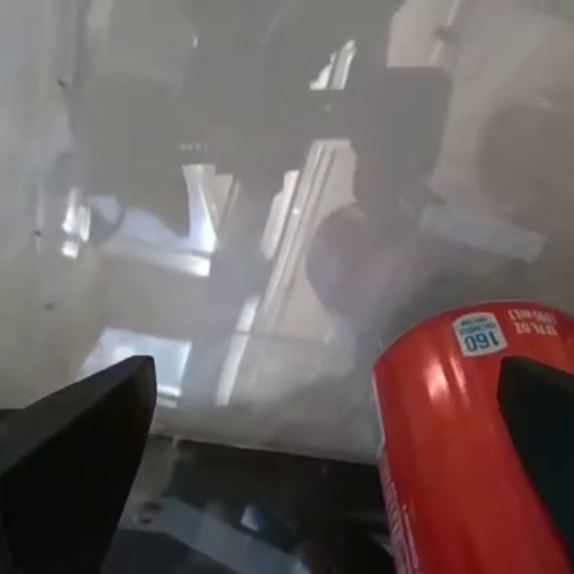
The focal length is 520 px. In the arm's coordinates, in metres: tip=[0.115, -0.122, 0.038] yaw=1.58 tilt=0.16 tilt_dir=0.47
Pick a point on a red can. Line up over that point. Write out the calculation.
Red can: pixel (466, 511)
Where the gripper would land: (309, 272)
Offset right in the picture: about 0.025 m
Offset up in the picture: about -0.019 m
Picture right, in the arm's axes = (cos(yaw), sin(yaw)) = (cos(1.58), sin(1.58)) = (-0.009, 1.000)
Picture up, in the arm's axes = (-sin(yaw), cos(yaw)) = (-1.000, -0.009)
Move = offset right * picture right + offset up * picture up = 0.025 * (-0.009, 1.000) + (-0.019) * (-1.000, -0.009) = (0.019, 0.025) m
New position = tip + move = (0.115, -0.122) + (0.019, 0.025) = (0.134, -0.097) m
Distance to move = sqrt(0.019^2 + 0.025^2) = 0.031 m
Lined up before the move (within 0.02 m)? 0.031 >= 0.02, so no
